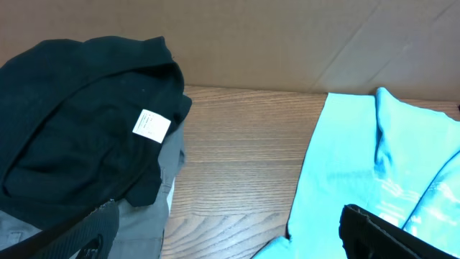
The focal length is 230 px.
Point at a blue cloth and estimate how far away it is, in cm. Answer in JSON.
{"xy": [382, 161], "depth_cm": 47.8}
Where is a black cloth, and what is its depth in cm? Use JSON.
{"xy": [79, 87], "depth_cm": 25.1}
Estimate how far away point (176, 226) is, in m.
0.34
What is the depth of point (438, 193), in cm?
46.5
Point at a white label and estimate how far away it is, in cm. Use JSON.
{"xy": [152, 124], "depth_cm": 23.5}
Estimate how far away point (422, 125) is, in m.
0.55
